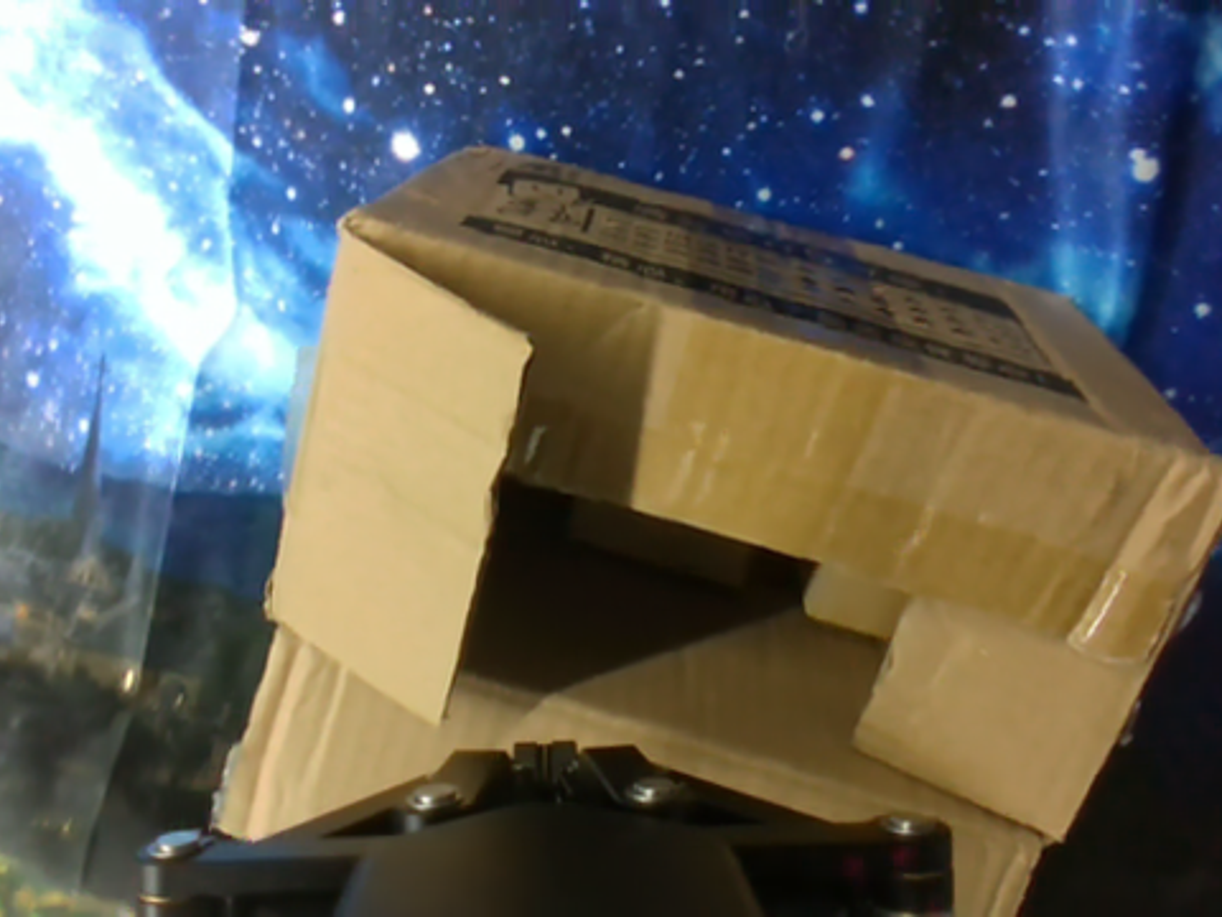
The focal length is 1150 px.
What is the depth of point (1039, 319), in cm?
33.4
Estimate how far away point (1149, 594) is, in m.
0.26
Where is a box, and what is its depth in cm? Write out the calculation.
Location: (627, 347)
Endpoints: (294, 476), (1159, 646)
Size in pixels = √((1159 − 294)² + (646 − 476)²) = 882 px
Actual size ≈ 20.6 cm
Distance = focal length × actual size ÷ size in pixels = 1150 × 20.6 ÷ 882 = 26.9 cm
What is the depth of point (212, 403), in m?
0.42
